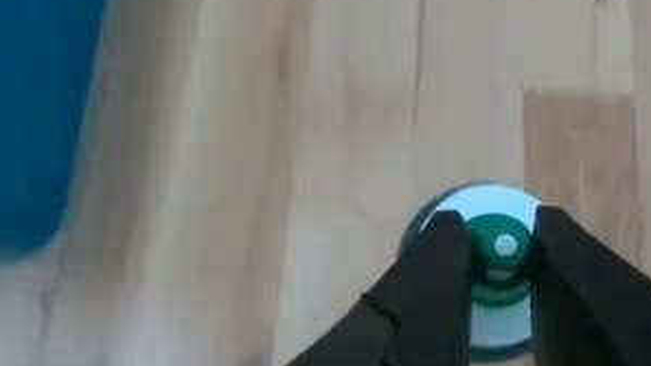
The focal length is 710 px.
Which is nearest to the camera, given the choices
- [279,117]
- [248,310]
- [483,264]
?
[483,264]

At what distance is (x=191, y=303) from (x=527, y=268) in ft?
0.591

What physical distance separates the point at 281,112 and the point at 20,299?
109 mm

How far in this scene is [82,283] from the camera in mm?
263

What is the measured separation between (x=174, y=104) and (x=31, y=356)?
0.098 meters

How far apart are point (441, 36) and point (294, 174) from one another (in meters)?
0.082

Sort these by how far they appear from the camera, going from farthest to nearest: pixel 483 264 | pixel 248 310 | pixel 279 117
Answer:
pixel 279 117 → pixel 248 310 → pixel 483 264

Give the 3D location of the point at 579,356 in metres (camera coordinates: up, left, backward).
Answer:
(-0.019, -0.028, -0.075)

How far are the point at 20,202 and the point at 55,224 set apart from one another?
0.044 ft

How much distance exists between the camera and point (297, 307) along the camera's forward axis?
10.12 inches

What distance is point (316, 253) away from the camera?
26.2 centimetres

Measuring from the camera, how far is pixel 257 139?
276mm

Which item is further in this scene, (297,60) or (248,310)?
(297,60)

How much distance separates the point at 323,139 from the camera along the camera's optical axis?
0.275 m

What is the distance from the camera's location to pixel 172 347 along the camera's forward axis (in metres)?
0.256

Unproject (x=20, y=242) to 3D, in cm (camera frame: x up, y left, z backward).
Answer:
(-1.9, 10.2, -26.3)

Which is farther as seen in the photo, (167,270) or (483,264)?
(167,270)

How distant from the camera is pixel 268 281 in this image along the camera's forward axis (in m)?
0.260

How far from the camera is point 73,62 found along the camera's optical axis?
0.897ft

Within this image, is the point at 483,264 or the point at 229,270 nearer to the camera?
the point at 483,264

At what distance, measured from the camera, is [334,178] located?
10.61 inches

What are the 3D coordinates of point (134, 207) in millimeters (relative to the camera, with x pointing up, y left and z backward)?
(-8, 67, -270)

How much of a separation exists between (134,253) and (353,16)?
0.123 meters
